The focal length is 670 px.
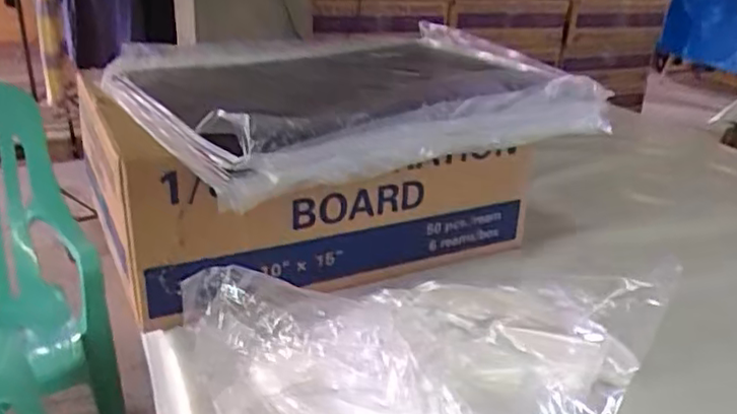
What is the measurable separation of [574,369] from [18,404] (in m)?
0.92

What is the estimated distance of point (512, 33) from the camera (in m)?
2.06

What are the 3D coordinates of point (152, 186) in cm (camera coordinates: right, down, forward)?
(-22.2, -2.1, 68.4)

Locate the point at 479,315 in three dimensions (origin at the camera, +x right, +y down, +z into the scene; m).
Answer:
(0.123, 0.120, 0.738)

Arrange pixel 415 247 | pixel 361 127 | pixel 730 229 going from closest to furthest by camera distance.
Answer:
pixel 361 127, pixel 415 247, pixel 730 229

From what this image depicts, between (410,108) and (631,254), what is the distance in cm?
50.2

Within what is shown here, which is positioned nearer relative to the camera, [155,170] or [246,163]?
[246,163]

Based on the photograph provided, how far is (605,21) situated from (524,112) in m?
1.69

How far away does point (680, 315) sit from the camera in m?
0.80

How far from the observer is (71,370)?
5.396 ft

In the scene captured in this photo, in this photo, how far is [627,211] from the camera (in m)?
1.18

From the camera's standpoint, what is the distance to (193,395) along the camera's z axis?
603 millimetres

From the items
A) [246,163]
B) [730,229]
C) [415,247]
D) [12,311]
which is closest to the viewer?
[246,163]

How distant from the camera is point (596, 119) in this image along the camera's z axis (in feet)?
2.79

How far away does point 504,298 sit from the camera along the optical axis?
75.6 centimetres

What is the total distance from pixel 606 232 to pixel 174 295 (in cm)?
65.2

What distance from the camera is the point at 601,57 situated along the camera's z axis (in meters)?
2.45

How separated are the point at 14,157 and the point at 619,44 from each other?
6.620 ft

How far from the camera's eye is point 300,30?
1533 millimetres

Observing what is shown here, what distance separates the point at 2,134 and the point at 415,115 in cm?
175.2

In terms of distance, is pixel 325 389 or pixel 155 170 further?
pixel 155 170

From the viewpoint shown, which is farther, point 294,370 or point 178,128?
point 178,128

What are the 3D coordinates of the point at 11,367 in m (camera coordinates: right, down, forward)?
(-0.610, 0.275, 1.137)
